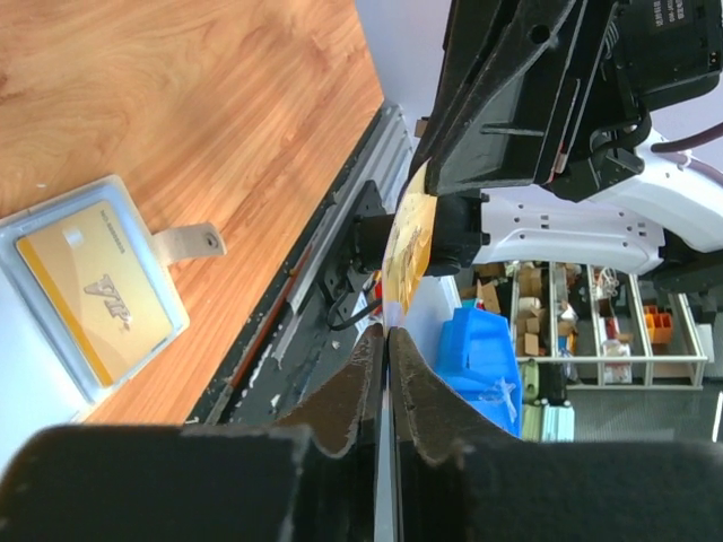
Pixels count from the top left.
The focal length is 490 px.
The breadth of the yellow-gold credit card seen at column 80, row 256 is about 0.051 m.
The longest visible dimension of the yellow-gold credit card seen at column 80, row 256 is 0.085 m.
